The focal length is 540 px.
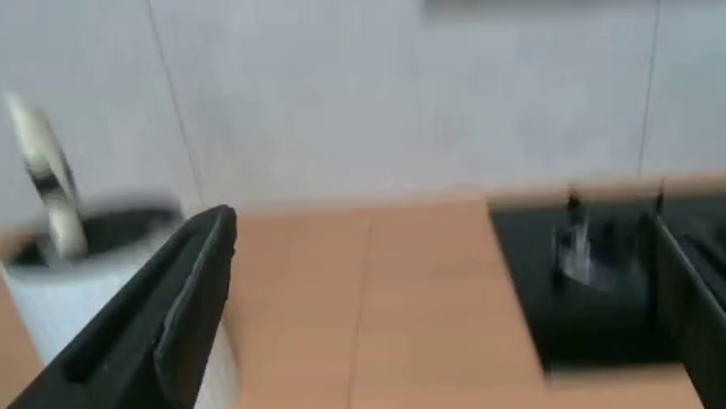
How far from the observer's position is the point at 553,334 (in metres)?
0.542

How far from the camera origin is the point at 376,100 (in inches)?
34.93

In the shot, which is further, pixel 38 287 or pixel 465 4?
pixel 465 4

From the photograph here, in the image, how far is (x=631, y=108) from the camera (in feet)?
2.840

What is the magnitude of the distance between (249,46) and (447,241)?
0.434 m

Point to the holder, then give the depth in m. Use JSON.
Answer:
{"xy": [62, 296], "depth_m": 0.373}

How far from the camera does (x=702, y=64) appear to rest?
0.832m

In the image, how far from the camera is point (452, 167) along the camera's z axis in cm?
92.9

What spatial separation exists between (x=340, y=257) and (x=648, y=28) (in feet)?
1.929

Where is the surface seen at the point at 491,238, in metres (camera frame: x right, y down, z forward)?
(0.184, 0.048, 0.758)

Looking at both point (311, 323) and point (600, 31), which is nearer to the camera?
point (311, 323)

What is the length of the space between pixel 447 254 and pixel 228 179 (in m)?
0.439

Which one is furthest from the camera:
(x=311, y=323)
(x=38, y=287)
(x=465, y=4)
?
(x=465, y=4)

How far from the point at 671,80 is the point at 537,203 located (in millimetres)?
295

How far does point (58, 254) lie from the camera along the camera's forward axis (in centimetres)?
42.6

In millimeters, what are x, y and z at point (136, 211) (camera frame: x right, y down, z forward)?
(-189, 7, 463)

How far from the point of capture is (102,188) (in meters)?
0.995

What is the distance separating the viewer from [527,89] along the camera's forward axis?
863mm
